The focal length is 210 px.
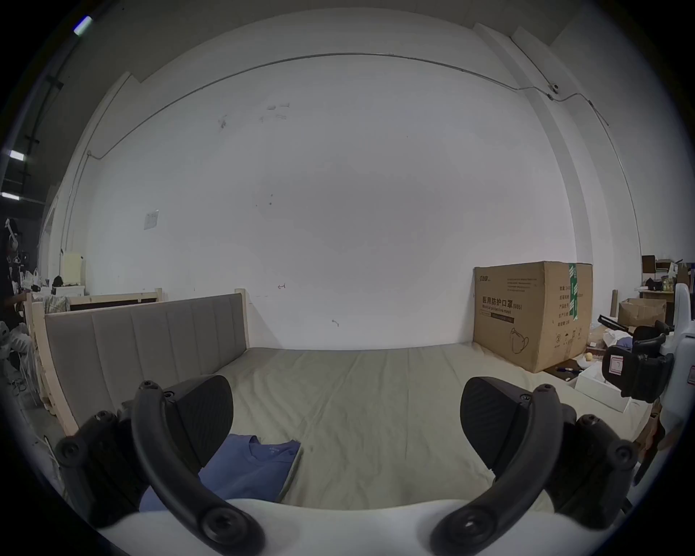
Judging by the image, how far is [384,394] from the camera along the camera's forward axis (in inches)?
26.30

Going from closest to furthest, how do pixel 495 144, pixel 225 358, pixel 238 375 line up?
pixel 238 375, pixel 225 358, pixel 495 144

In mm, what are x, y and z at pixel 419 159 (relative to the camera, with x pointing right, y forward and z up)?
(498, 1216, 827)

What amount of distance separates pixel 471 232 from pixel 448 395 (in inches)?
41.74

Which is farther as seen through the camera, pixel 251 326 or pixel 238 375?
pixel 251 326

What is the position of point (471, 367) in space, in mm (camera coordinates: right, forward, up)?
(583, 801, -418)

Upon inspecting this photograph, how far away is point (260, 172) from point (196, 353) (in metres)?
1.212

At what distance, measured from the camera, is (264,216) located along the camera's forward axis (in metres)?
1.248

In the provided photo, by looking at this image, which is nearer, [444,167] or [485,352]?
[485,352]

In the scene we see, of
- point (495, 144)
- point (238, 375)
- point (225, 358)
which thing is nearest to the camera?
point (238, 375)

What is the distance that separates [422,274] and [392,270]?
7.51 inches

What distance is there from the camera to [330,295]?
48.56 inches

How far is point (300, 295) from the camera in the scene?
1.238 m

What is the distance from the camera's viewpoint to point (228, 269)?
1253mm

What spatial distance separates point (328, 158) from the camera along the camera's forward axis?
1236 mm

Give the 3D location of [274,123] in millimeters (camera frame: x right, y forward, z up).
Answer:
(-572, 1251, 1220)

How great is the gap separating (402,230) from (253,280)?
100.1 cm

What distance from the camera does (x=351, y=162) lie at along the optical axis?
123.2 centimetres

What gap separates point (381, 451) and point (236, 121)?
7.396ft

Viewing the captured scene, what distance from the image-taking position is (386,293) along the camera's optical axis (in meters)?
1.225

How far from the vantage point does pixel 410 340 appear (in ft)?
3.989

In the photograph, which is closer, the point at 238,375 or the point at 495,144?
the point at 238,375

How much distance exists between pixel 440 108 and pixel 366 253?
141.9cm
